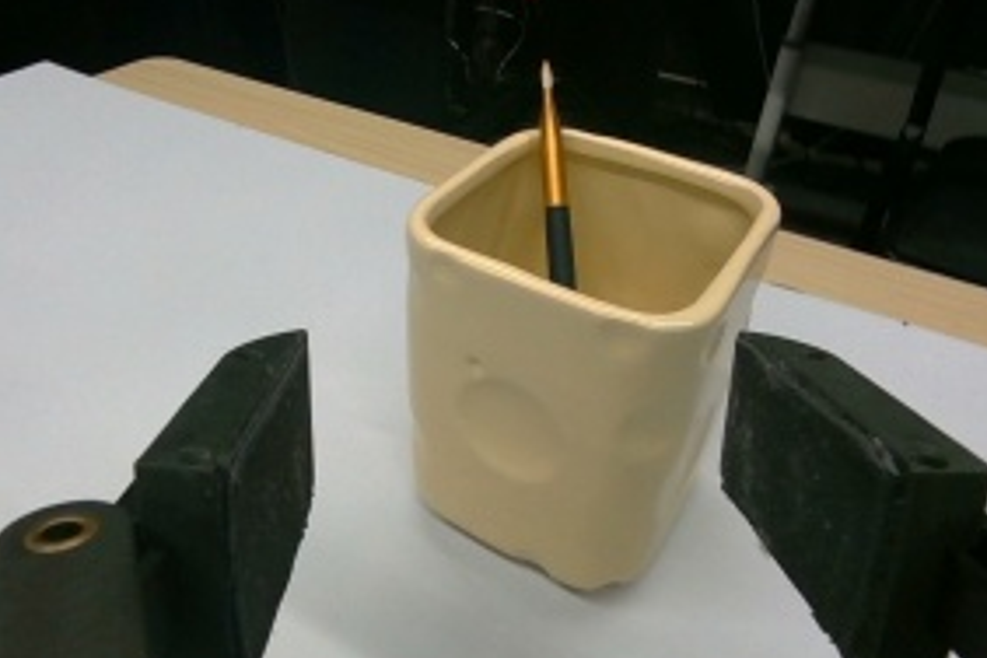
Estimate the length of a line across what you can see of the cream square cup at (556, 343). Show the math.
Physical size ≈ 12.8 cm
Endpoints: (496, 546), (617, 140)
Size in pixels = √((617 − 496)² + (546 − 140)²) = 424 px
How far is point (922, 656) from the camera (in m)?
0.071
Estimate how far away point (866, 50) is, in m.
1.446
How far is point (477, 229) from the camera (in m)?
0.226
